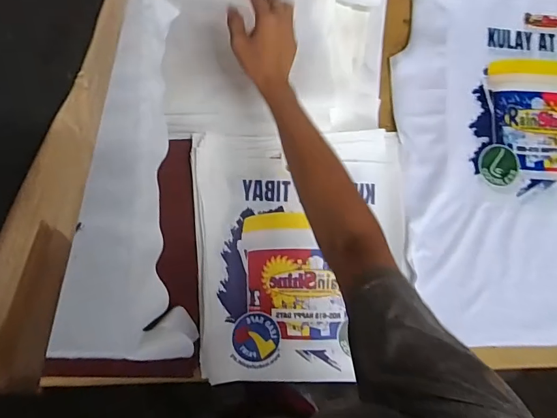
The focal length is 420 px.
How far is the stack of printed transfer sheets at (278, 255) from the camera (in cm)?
67.4
